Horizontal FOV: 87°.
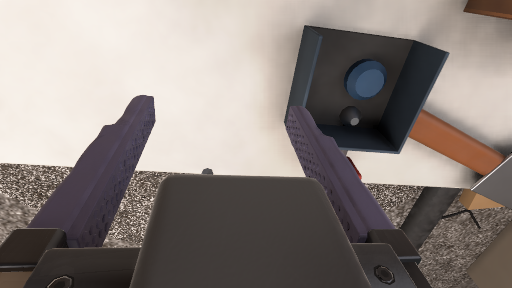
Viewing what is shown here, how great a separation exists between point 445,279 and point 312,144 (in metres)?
2.295

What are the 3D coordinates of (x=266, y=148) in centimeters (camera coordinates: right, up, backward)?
(1.1, -0.5, -28.2)

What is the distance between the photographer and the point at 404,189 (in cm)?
133.2

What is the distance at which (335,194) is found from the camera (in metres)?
0.103

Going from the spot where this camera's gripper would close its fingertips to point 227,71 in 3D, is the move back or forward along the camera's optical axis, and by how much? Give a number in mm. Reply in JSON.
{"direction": "forward", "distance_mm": 69}

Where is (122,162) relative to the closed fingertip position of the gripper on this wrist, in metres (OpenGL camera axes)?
(-0.031, -0.026, 0.063)

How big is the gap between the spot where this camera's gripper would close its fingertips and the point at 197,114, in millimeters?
96

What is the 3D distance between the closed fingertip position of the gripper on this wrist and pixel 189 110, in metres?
0.096

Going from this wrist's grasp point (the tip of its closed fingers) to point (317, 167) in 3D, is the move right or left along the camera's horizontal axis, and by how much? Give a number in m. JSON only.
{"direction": "right", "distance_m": 0.047}

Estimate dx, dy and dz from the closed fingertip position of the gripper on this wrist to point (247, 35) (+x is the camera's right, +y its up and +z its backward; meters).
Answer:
(0.013, 0.070, -0.054)

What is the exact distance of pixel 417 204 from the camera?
1374 millimetres

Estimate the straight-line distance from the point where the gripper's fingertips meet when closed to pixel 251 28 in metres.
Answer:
0.092

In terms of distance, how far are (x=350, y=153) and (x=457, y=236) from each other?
1.752m

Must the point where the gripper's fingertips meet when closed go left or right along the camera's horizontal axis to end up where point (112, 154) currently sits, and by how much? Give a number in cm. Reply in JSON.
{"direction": "left", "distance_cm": 3.5}

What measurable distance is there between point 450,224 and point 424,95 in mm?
1681

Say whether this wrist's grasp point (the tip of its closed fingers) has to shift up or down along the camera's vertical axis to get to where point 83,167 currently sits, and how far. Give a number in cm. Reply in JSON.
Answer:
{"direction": "down", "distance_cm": 2.7}

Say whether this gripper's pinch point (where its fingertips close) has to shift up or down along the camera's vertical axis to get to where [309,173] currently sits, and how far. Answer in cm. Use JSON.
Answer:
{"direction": "down", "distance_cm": 3.3}

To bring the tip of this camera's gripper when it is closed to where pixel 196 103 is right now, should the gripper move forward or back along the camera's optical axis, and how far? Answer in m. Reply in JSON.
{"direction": "forward", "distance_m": 0.082}

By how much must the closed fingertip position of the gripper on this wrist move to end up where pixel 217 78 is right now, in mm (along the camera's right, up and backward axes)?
(-14, 39, -71)

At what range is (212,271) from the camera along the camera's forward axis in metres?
0.034
